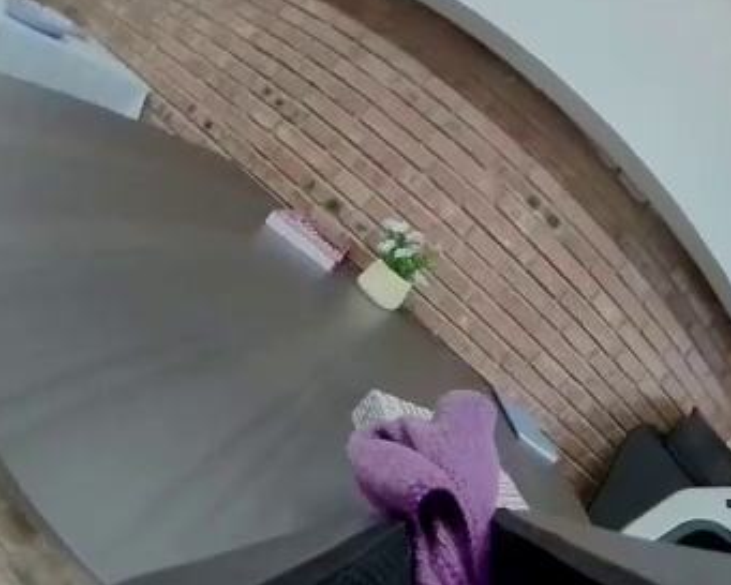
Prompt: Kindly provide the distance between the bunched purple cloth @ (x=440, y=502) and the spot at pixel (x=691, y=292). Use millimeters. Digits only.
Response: 1070

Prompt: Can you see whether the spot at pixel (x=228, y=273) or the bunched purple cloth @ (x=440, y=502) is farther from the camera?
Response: spot at pixel (x=228, y=273)

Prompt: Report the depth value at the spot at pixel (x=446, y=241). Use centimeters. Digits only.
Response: 82.3

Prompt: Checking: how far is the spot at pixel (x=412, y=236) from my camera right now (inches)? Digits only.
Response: 28.3

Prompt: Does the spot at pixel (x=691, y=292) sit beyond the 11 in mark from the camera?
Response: Yes.

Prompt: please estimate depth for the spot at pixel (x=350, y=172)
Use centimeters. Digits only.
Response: 87.5

